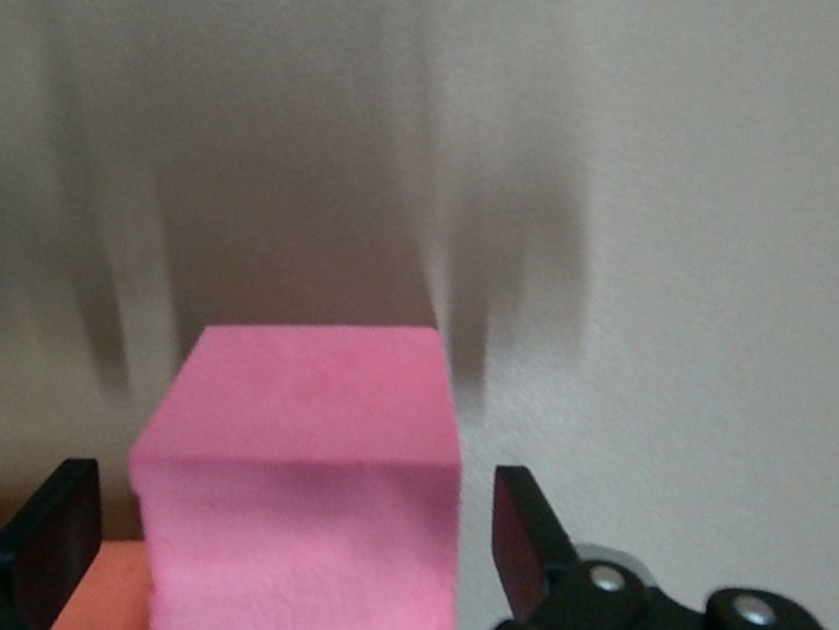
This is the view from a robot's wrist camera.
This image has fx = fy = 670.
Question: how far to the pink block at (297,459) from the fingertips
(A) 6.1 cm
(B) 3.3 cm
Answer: (A)

